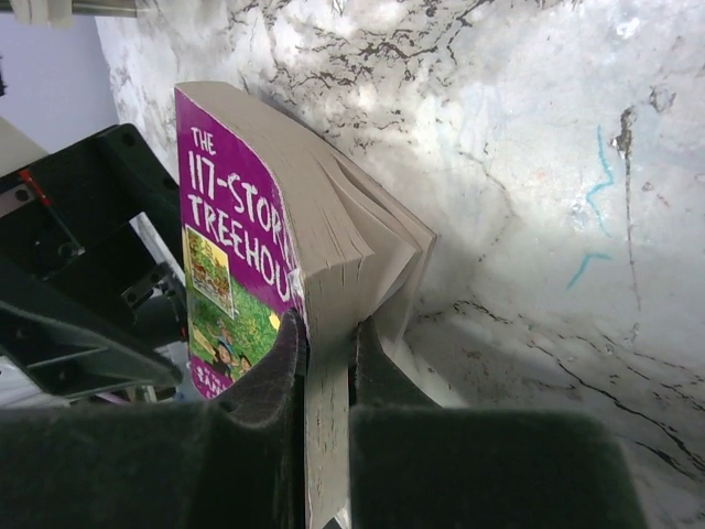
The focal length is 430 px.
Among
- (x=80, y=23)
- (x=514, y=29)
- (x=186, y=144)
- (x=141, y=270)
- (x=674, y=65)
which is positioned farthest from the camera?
(x=80, y=23)

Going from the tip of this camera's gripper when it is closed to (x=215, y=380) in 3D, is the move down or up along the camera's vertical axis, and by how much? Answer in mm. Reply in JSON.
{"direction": "down", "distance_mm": 47}

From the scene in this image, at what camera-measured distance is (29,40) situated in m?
0.574

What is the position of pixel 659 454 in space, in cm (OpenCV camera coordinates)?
(6.1, 3.7, 8.5)

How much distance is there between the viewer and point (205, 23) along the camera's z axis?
23.5 centimetres

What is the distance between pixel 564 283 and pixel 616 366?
20 mm

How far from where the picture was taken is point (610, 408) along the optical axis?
0.299ft

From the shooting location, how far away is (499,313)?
11.1 centimetres

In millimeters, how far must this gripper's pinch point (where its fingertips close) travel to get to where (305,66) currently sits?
96

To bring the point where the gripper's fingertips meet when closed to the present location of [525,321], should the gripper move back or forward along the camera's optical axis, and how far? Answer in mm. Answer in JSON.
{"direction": "back", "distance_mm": 44}

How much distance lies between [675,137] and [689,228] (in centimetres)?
1.5

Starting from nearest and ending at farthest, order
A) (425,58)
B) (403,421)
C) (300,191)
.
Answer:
(403,421) < (425,58) < (300,191)

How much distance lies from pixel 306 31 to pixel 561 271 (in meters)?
0.121

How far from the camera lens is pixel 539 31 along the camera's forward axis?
8.4 cm

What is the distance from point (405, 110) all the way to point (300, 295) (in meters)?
0.061

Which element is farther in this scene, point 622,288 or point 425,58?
point 425,58

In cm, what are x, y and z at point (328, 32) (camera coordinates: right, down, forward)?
(-0.9, -7.8, 14.2)

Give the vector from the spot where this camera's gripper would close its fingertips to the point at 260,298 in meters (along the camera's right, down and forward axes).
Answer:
(-0.033, -0.007, 0.026)

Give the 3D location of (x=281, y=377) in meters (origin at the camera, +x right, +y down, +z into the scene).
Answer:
(-0.016, 0.023, 0.090)

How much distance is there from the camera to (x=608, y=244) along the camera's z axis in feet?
0.273

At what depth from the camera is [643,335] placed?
0.082 m

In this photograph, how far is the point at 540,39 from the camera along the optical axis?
84mm

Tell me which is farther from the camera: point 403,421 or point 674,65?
point 674,65

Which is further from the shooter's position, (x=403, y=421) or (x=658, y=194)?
(x=658, y=194)

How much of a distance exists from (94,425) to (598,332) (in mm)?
91

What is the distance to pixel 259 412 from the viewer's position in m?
0.070

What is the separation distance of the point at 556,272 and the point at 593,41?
0.149 ft
